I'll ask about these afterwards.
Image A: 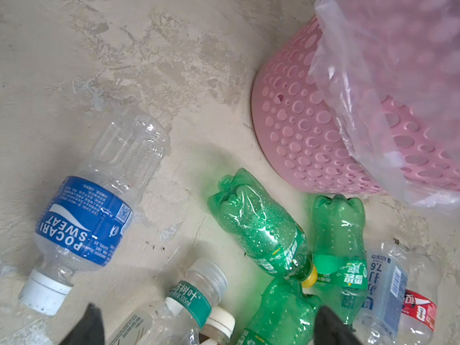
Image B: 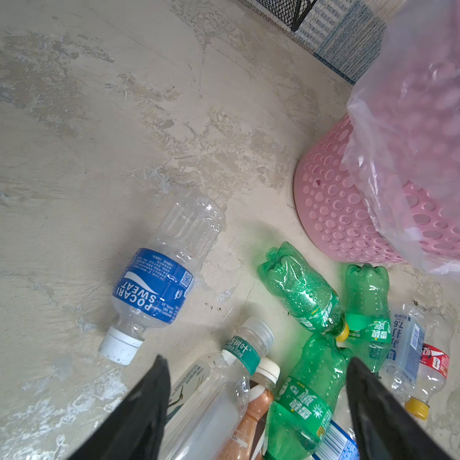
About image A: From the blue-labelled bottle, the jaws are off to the right as seen in the photo.
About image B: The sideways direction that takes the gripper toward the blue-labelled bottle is left.
